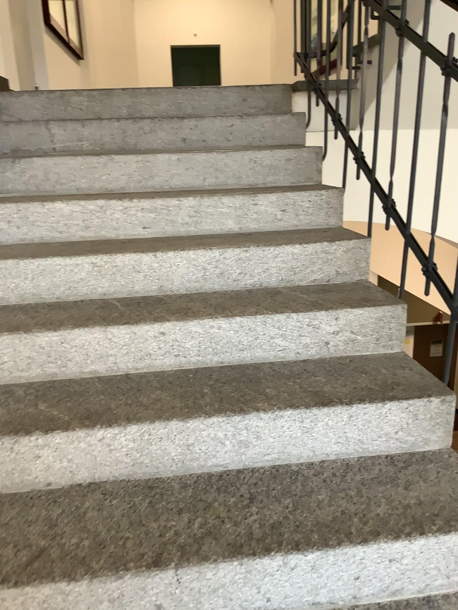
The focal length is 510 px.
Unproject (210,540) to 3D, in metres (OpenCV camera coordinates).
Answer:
(-0.04, 0.51, 1.06)

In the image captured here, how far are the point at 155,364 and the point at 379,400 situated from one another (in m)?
0.64

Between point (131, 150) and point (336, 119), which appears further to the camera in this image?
point (131, 150)

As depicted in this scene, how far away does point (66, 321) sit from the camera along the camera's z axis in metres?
1.53

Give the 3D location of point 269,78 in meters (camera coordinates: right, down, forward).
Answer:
(0.27, -1.40, 3.24)

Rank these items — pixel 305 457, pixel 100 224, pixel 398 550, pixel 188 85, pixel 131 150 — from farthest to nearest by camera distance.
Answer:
pixel 188 85 > pixel 131 150 > pixel 100 224 > pixel 305 457 > pixel 398 550

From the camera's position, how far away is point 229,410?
1297 millimetres

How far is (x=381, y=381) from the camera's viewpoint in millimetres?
1441

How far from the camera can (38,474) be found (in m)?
1.18

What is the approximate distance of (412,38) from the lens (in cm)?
156

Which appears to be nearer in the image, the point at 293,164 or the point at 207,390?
the point at 207,390

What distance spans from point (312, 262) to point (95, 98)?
5.32 feet

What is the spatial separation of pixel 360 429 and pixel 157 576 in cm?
62

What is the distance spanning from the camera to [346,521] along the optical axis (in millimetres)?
1116

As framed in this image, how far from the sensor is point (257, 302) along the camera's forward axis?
165cm

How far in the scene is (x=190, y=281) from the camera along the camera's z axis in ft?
5.75

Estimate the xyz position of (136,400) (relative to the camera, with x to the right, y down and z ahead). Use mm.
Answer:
(-243, 270, 1340)

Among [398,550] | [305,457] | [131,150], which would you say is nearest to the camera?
[398,550]

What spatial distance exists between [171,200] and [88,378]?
3.08 feet

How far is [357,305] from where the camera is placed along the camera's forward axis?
1595mm

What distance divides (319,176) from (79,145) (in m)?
1.12

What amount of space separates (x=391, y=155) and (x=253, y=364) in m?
1.24

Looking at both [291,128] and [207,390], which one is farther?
[291,128]
